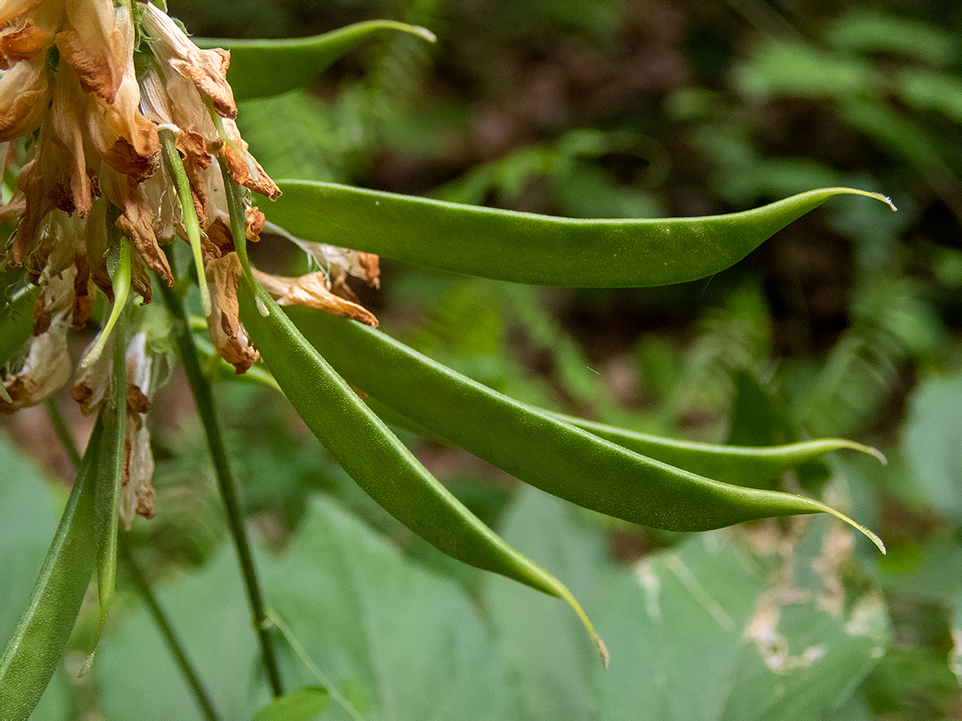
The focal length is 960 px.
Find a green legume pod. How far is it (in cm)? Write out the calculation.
Pixel: (532, 239)
Endpoints: (267, 214), (883, 200)
Apparent size = sqrt((883 - 267)^2 + (214 - 200)^2) = 616 px
True size ≈ 5.9 cm
Depth = focal length * true size / apparent size = 960 * 5.9 / 616 = 9.2 cm
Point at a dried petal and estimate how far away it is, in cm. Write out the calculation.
Pixel: (124, 118)
Endpoints: (118, 13), (132, 181)
Apparent size = sqrt((132 - 118)^2 + (181 - 13)^2) = 169 px
True size ≈ 1.4 cm
Depth = focal length * true size / apparent size = 960 * 1.4 / 169 = 8.0 cm
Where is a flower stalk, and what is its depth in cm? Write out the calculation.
Pixel: (226, 482)
Endpoints: (163, 284), (281, 693)
Apparent size = sqrt((281 - 163)^2 + (693 - 284)^2) = 426 px
True size ≈ 4.7 cm
Depth = focal length * true size / apparent size = 960 * 4.7 / 426 = 10.6 cm
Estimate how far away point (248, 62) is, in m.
0.110
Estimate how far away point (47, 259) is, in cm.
9.0
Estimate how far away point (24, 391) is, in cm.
9.9
